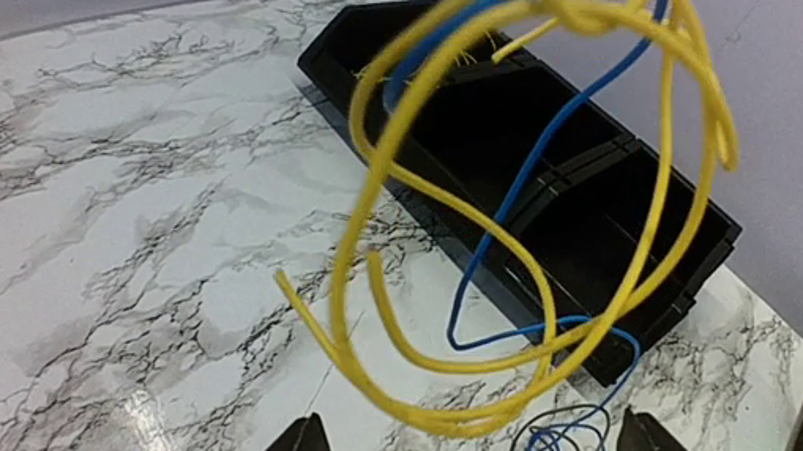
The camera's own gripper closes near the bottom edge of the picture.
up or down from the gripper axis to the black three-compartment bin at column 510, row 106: Down.
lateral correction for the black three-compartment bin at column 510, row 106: Right.
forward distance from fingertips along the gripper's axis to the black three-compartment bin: 0.403m.
